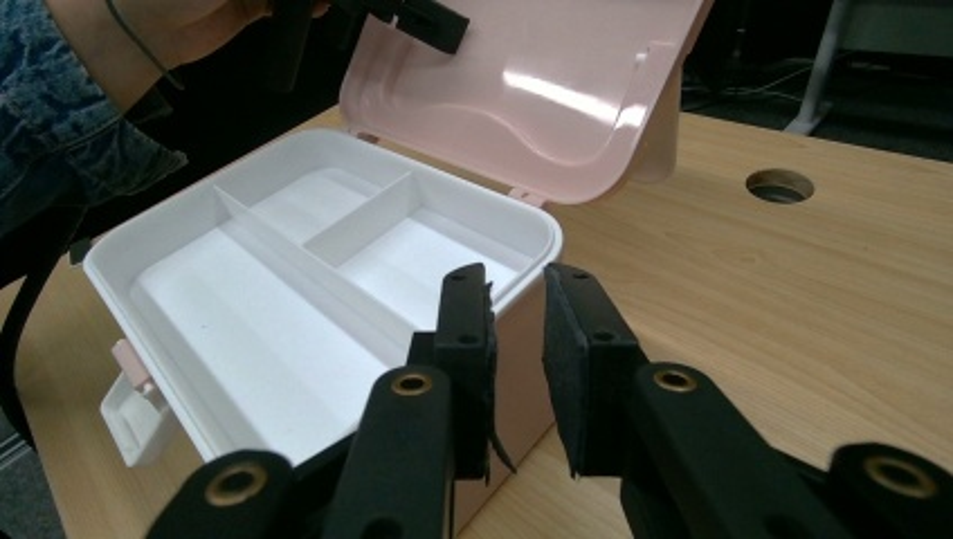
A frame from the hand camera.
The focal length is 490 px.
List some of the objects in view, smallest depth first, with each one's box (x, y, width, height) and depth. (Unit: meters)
1. pink plastic storage box: [85, 0, 625, 465]; 0.244 m
2. white compartment tray: [85, 130, 477, 333]; 0.245 m

